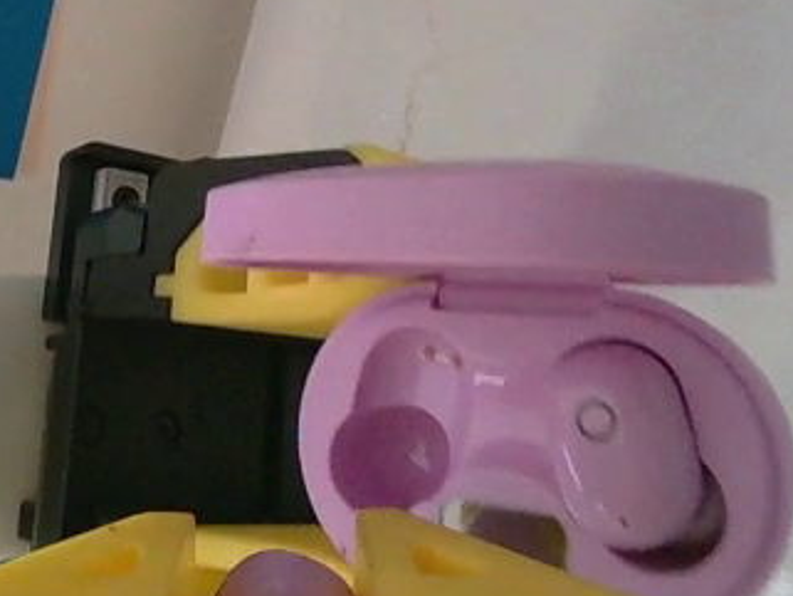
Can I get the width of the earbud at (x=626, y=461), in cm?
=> 1.4 centimeters
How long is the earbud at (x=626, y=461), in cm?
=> 2.1 centimeters
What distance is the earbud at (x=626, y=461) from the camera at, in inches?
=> 3.8 inches
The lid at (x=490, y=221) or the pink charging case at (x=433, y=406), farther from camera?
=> the pink charging case
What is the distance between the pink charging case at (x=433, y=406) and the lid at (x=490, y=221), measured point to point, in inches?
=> 1.8 inches
